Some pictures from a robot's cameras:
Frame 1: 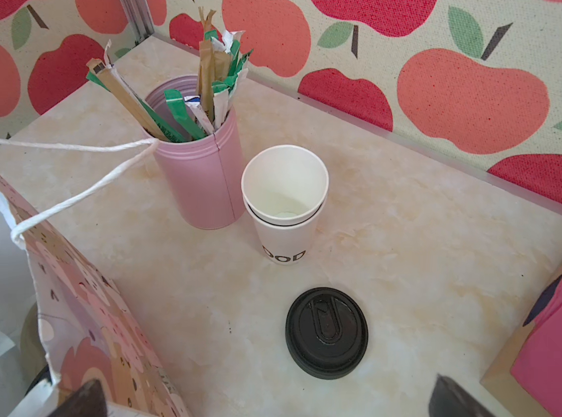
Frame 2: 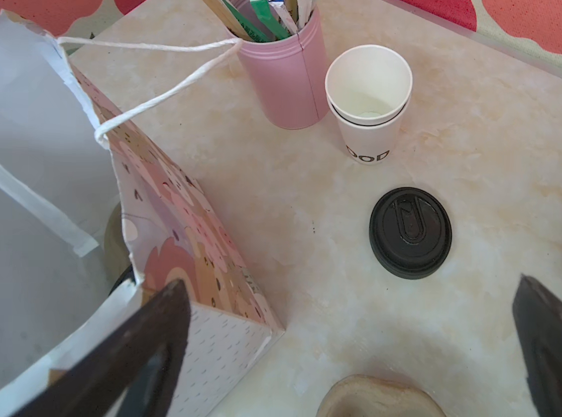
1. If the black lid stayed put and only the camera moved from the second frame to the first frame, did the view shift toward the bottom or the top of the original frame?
The top
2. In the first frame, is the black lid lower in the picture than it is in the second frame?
Yes
